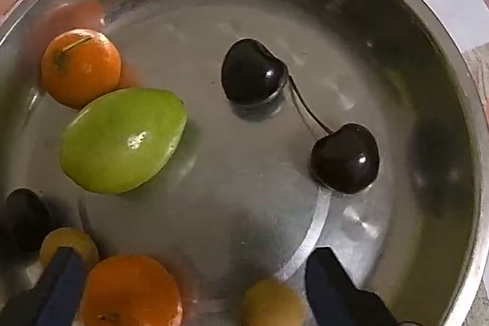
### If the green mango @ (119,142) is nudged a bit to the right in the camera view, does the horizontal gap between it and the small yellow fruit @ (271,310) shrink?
yes

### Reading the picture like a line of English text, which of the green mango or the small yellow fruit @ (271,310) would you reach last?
the small yellow fruit

